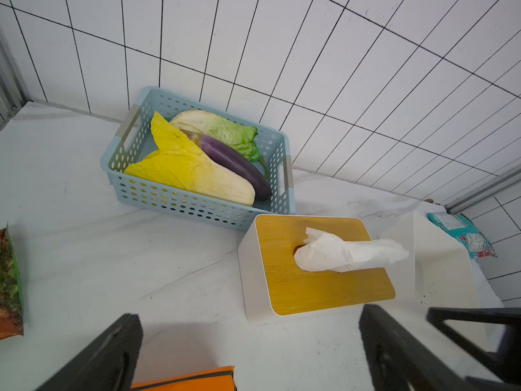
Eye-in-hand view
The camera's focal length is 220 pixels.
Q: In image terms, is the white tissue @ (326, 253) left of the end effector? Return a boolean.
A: false
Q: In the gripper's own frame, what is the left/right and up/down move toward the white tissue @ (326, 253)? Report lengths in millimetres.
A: Right 107 millimetres, down 90 millimetres.
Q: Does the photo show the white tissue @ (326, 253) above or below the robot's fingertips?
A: Above.
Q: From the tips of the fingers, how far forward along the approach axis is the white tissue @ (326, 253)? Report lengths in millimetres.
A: About 147 millimetres.
